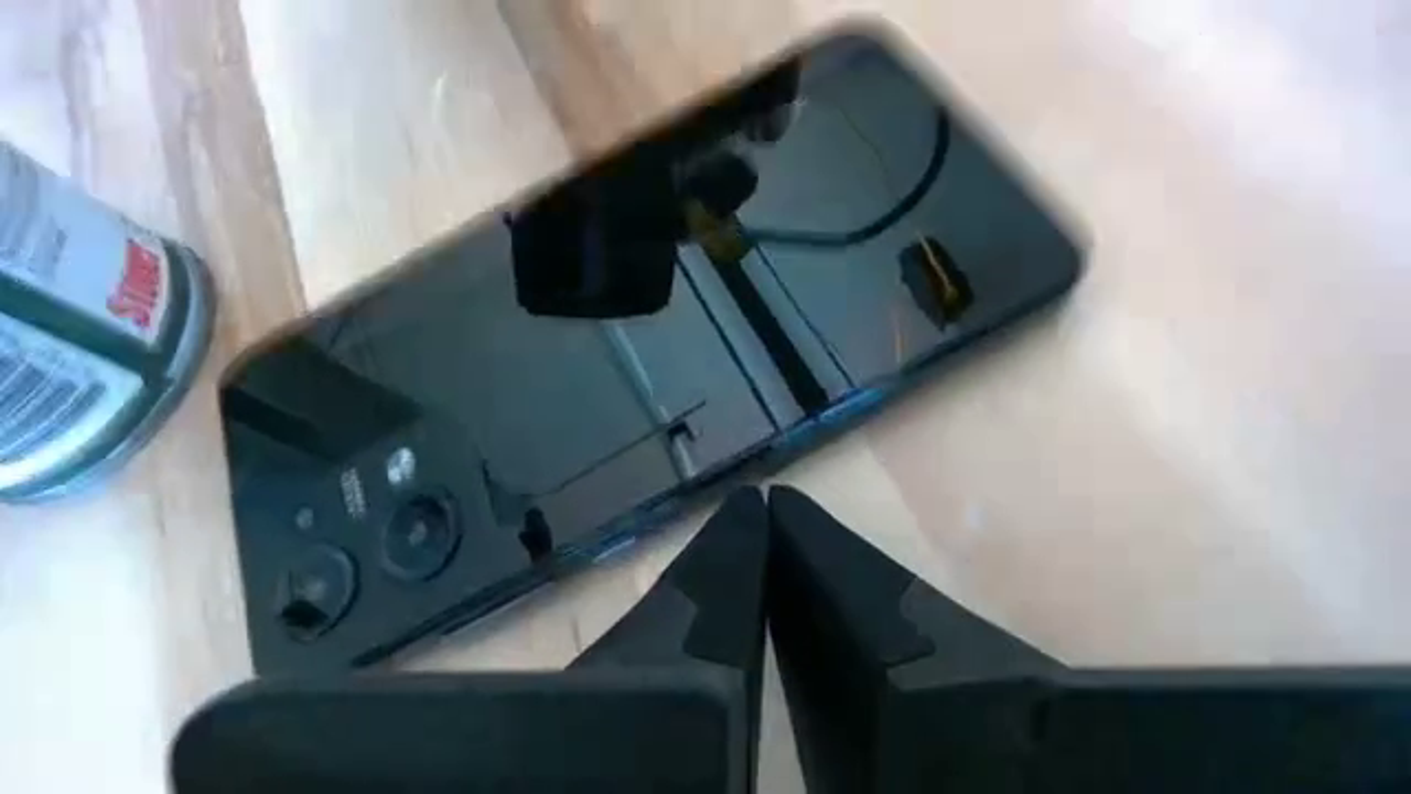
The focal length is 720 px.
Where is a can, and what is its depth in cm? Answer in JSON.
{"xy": [104, 287], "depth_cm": 14.0}
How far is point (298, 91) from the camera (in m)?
0.191
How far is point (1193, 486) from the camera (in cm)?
10.1
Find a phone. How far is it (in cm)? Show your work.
Position in the image: (669, 320)
Opposite edges: (241, 551), (989, 150)
Size in pixels = √((989 - 241)² + (551 - 150)²) = 849 px
Actual size ≈ 14.9 cm
Distance from the camera = focal length · actual size / size in pixels = 720 · 14.9 / 849 = 12.6 cm
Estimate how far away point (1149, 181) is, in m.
0.121
